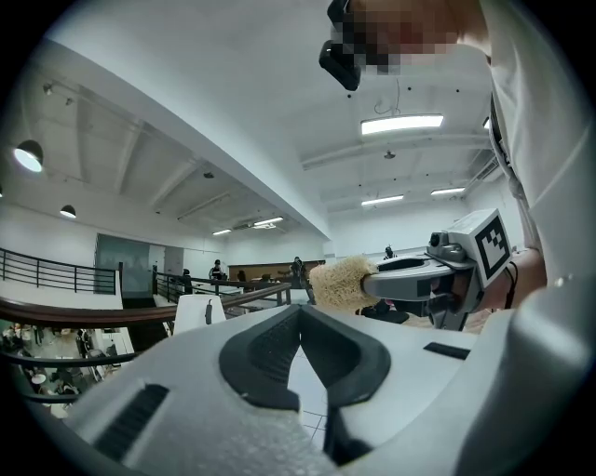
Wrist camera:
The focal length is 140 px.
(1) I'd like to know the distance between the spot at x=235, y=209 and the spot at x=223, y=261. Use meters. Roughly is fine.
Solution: 2.5 m
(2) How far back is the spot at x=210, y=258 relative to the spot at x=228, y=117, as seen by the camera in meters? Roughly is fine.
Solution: 4.4 m
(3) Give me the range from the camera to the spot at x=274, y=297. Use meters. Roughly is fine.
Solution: 2.0 m
